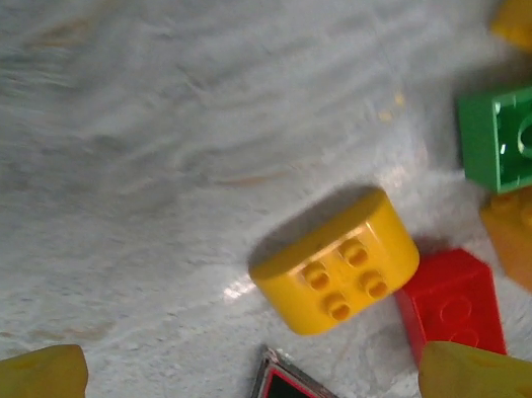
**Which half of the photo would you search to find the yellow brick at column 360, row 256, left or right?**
right

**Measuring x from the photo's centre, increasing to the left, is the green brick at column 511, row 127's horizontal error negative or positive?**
negative

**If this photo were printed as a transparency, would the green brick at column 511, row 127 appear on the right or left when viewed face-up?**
right

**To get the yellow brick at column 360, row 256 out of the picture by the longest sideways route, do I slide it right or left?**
left

